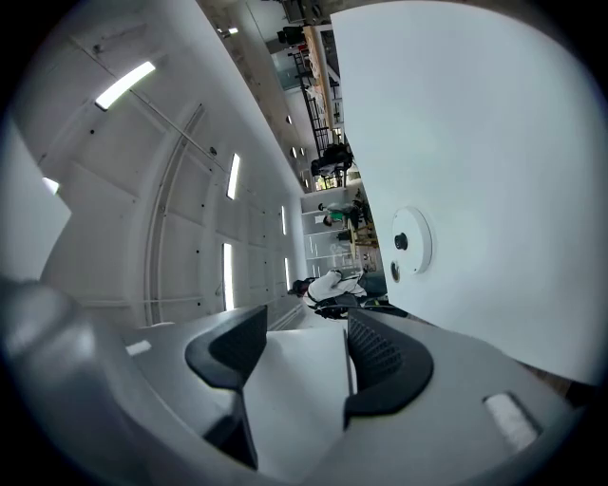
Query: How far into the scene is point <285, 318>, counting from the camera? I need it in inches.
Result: Approximately 150.2 in
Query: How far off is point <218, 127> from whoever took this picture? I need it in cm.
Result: Approximately 278.5 cm
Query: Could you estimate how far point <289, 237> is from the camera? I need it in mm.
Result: Approximately 5635 mm
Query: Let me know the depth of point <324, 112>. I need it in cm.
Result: Approximately 129.5 cm
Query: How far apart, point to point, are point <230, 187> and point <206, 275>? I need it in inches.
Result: Approximately 69.4 in
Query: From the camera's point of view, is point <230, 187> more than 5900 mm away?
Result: No
